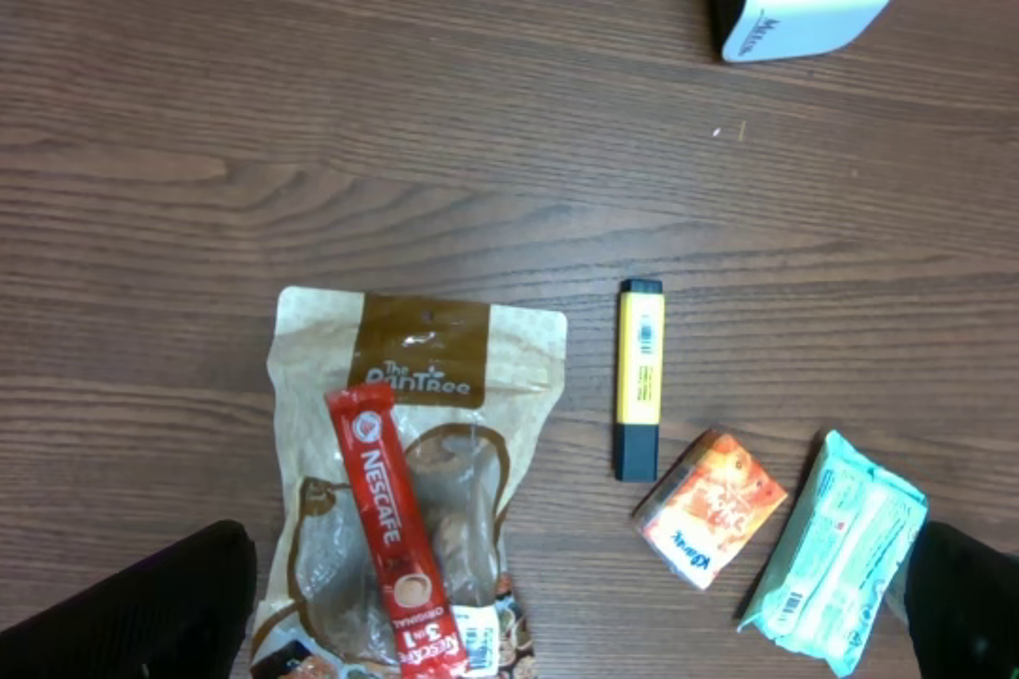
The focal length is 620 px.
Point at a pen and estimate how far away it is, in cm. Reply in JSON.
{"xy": [640, 374], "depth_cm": 35.0}
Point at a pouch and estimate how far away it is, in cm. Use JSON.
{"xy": [421, 359], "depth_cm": 32.7}
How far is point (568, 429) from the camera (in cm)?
35.9
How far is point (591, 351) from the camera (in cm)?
36.1
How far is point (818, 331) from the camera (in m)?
0.386
